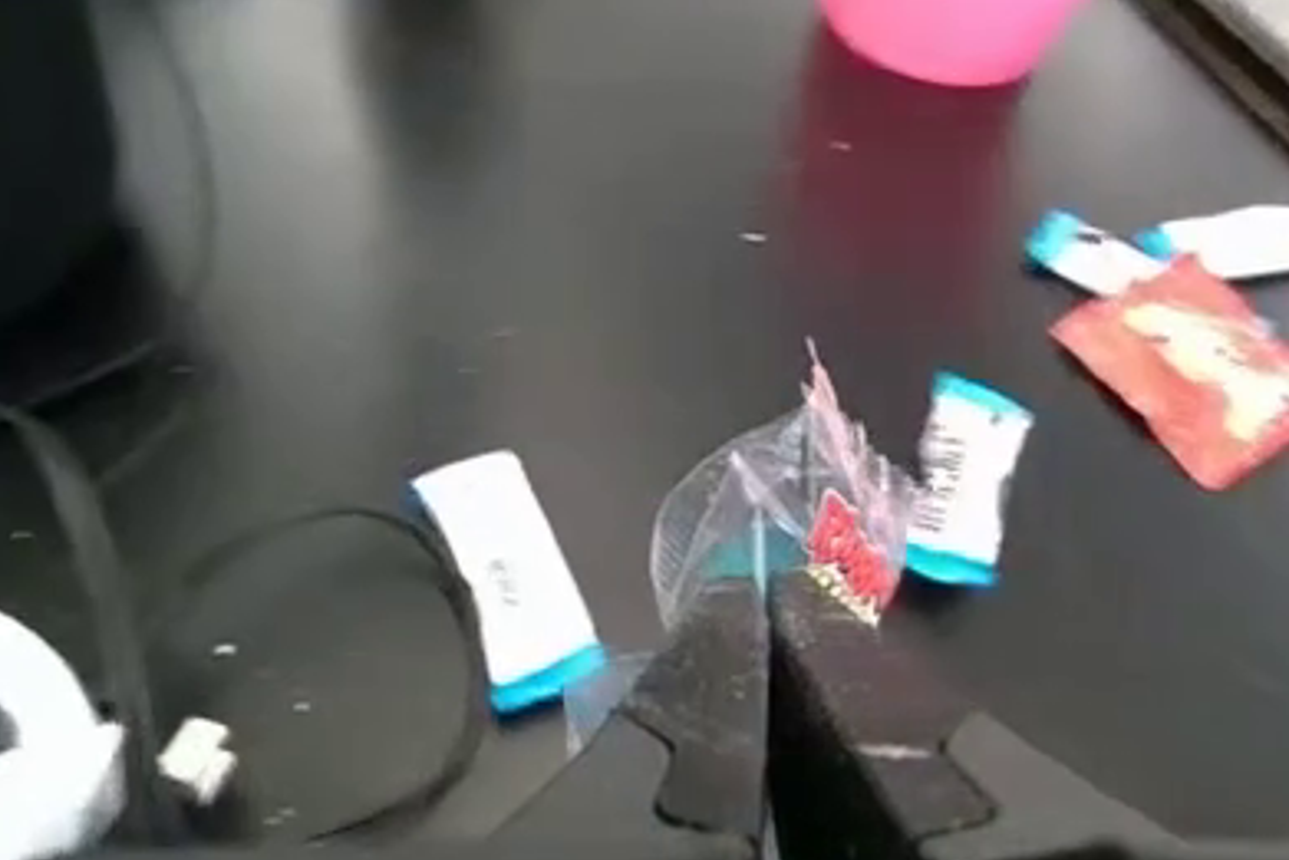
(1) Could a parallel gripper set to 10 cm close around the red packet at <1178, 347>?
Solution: Yes
